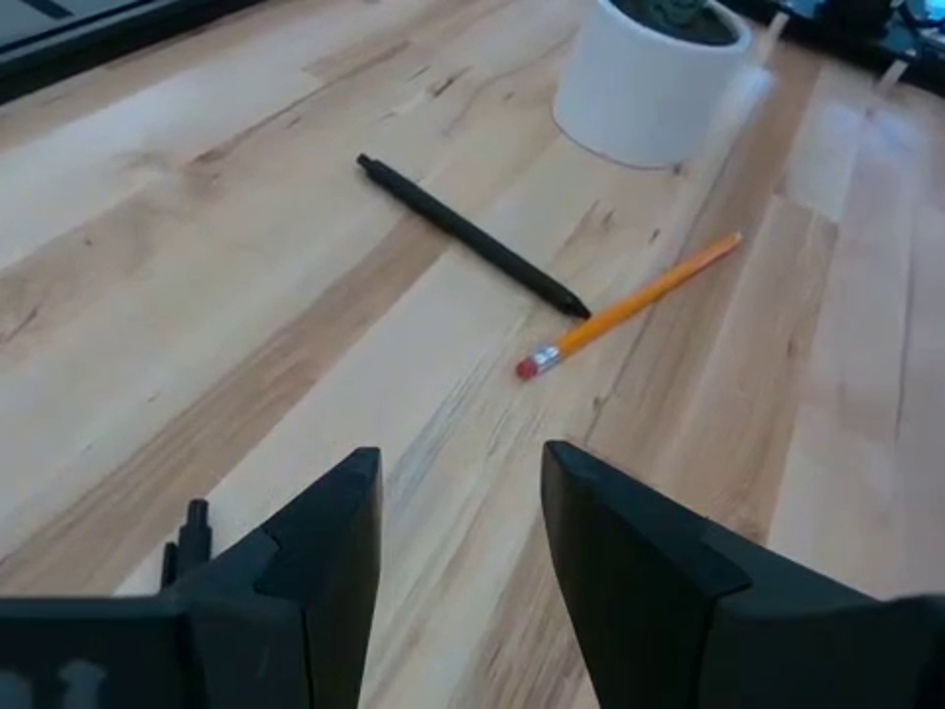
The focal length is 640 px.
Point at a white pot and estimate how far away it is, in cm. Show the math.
Position in the image: (650, 79)
Endpoints: (572, 53), (723, 98)
Size in pixels = sqrt((723 - 572)**2 + (98 - 53)**2) = 158 px
Real size ~ 9.1 cm
Distance from the camera = focal length * real size / size in pixels = 640 * 9.1 / 158 = 36.9 cm
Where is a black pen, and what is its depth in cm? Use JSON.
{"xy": [473, 237], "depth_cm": 31.6}
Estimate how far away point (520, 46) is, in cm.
47.6
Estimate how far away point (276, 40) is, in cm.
41.4
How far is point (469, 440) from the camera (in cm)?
24.9
